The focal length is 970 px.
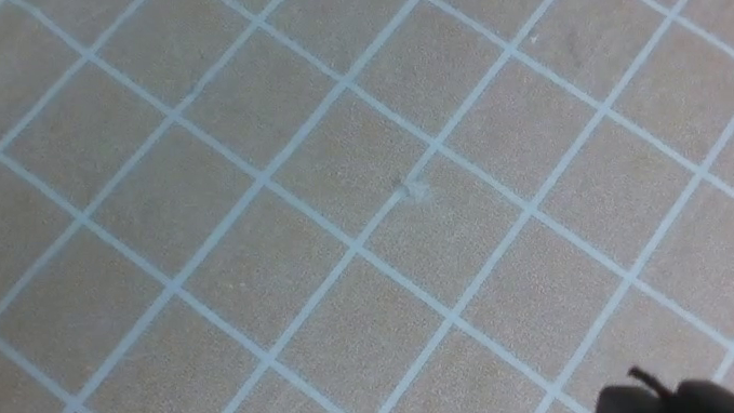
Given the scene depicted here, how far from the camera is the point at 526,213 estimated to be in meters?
0.340

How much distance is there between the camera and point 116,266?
1.040 ft

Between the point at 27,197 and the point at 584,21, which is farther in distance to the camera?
the point at 584,21

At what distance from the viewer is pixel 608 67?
0.363 metres

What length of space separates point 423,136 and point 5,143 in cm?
14.5

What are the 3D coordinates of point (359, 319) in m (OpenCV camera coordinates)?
(-0.003, 0.037, 0.320)

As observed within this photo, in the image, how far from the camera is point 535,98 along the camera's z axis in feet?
1.167

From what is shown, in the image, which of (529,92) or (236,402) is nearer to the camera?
(236,402)

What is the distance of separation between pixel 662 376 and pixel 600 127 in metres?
0.089

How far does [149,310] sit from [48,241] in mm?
42

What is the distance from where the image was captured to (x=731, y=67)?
369 mm

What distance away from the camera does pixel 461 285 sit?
328 mm

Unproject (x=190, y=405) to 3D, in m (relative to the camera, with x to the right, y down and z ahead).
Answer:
(-0.056, 0.063, 0.304)

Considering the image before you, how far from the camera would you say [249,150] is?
0.336 m

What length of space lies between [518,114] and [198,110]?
113mm

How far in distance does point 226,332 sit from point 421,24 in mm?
135

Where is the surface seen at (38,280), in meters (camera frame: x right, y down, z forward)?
(-0.108, 0.024, 0.313)

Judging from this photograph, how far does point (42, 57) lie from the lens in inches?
13.40

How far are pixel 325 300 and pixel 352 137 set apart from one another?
2.35 inches

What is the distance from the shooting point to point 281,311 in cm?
31.8

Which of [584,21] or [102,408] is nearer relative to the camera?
[102,408]
